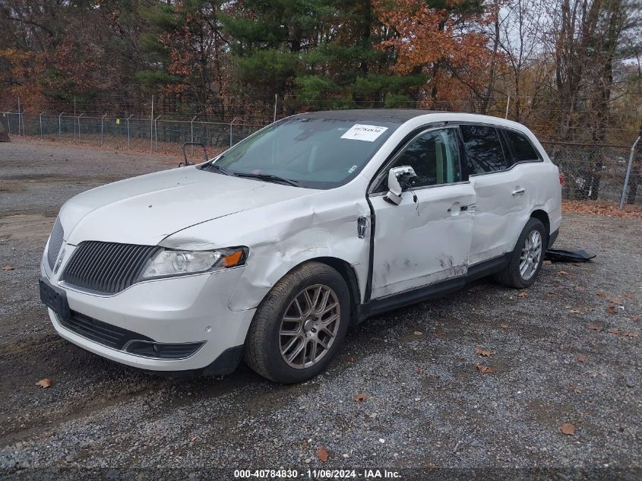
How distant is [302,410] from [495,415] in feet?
3.84

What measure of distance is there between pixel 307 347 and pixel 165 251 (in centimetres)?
114

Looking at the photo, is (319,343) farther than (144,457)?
Yes

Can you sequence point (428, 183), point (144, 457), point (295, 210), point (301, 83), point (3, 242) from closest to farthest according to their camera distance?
1. point (144, 457)
2. point (295, 210)
3. point (428, 183)
4. point (3, 242)
5. point (301, 83)

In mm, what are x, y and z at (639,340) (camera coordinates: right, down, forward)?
(2650, 829, 4578)

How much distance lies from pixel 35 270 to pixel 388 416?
421cm

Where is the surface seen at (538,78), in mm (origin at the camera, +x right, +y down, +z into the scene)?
(6563, -4888, 16609)

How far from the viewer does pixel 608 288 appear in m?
6.06

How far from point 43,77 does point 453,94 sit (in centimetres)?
2813

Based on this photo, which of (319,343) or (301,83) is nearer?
(319,343)

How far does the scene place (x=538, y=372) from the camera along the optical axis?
12.8 feet

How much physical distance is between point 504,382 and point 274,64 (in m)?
20.8

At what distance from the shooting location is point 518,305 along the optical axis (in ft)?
17.6

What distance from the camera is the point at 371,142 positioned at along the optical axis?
13.7ft

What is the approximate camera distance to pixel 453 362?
4000 mm

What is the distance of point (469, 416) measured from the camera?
3291 millimetres

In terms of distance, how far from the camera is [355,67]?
851 inches

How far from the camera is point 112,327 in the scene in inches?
121

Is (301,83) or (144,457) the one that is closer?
(144,457)

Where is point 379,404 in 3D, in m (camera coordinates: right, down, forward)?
(0.36, 1.00, 3.37)

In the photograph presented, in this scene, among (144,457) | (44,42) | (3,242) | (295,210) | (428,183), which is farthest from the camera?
(44,42)

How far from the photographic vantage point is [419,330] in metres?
4.59

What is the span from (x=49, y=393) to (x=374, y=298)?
7.21 feet
